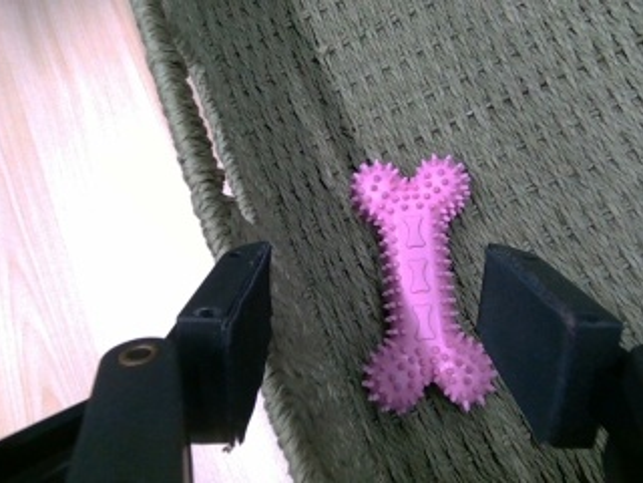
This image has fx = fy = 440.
### Roughly how far is the surface at <431, 135> from the surface at <637, 214> in the actual scene?
About 10.8 cm, straight-line.

### how far apart the surface at <408, 157> and the pink bone at <416, 284>
roughly 7.7 cm

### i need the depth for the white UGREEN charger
I can't spot any white UGREEN charger.

### Give me the range from the camera to the surface at <607, 159>.
It's roughly 21.7 cm from the lens.

